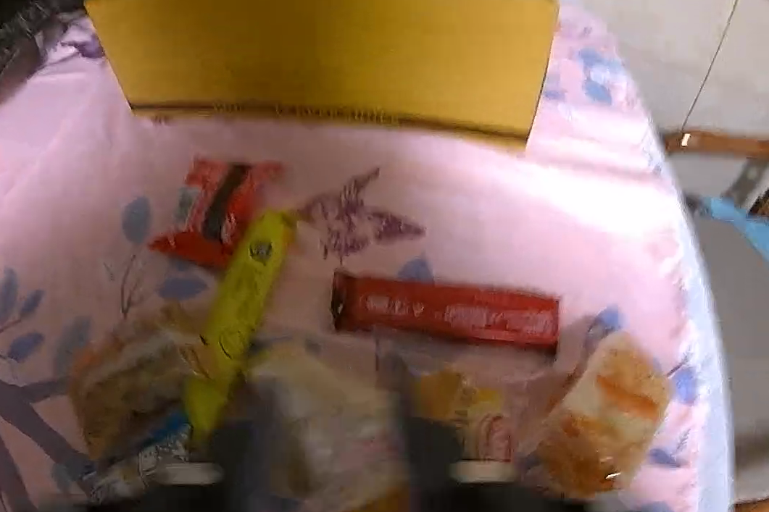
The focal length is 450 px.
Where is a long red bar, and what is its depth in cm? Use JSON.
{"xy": [446, 311], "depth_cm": 21.7}
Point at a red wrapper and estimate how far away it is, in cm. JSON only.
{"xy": [217, 216], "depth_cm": 25.2}
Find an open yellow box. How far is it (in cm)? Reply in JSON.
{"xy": [333, 43], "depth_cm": 25.1}
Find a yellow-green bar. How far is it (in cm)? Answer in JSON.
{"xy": [243, 311], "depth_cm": 22.0}
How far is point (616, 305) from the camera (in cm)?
22.3
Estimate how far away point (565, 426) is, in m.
0.147
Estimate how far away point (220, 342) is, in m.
0.209
